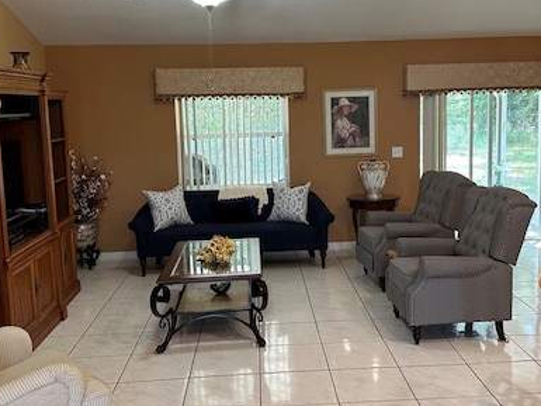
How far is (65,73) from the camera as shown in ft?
21.9

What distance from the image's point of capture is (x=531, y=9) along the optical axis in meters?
5.93

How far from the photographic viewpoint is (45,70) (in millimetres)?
6628

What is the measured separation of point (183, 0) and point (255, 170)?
7.06 feet

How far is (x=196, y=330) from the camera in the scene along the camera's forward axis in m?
4.62

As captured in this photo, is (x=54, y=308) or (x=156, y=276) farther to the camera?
(x=156, y=276)

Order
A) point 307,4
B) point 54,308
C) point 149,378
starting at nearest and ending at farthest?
point 149,378 < point 54,308 < point 307,4

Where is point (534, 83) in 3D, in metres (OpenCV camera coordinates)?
(3.03, -1.37, 6.69)

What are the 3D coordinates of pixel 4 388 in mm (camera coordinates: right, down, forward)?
(-1116, 778, 2600)

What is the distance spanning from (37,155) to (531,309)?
4195 mm

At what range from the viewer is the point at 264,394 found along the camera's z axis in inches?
140

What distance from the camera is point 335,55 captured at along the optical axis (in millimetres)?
6764

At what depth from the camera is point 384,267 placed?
17.4 feet

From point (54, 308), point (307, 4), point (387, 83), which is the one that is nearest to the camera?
point (54, 308)

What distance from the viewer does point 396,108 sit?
6869 millimetres

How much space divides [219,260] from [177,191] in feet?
7.04

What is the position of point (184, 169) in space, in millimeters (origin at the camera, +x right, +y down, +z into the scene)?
(-986, -393, 6932)

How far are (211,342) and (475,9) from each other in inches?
165

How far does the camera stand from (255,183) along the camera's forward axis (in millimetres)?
7009

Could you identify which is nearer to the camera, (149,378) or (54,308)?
(149,378)

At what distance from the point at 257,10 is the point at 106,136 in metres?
2.28

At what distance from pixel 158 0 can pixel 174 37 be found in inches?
34.6
